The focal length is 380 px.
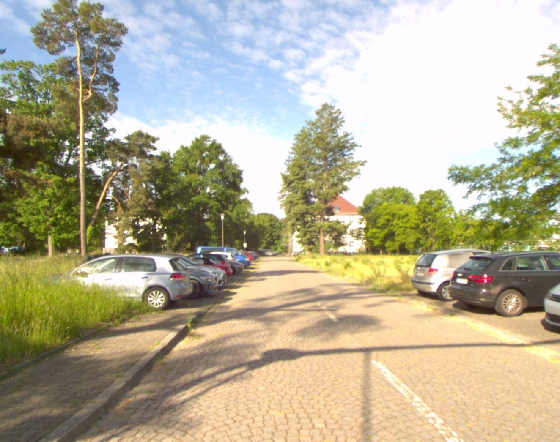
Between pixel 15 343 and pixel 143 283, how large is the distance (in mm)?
4632

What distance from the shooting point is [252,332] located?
7.74 metres

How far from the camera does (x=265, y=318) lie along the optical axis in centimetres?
925

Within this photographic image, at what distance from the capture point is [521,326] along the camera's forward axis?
7.81m

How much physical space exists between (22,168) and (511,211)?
621 inches

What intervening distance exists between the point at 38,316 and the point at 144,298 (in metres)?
3.82

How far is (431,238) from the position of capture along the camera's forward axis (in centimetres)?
6373

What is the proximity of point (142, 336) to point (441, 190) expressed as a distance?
6503 cm

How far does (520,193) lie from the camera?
14010 mm

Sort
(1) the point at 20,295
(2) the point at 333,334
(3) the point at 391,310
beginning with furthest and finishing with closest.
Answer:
(3) the point at 391,310 → (2) the point at 333,334 → (1) the point at 20,295

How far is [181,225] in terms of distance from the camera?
70101 millimetres

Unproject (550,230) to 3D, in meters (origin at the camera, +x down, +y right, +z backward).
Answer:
(0.33, 8.64, -12.01)

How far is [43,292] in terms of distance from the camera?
267 inches

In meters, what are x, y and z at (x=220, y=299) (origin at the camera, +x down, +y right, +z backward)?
(2.74, -2.04, -13.19)

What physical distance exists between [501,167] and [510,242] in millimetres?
2846

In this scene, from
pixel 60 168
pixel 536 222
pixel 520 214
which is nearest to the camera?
pixel 536 222

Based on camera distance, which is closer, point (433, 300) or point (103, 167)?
point (433, 300)

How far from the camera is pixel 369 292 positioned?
14648mm

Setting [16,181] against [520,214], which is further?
[520,214]

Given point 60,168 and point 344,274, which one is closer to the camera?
point 344,274

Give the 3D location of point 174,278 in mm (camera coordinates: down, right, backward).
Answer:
(1525, -2728, -10001)

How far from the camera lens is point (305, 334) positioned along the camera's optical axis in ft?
23.8

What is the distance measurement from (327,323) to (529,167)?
9500mm
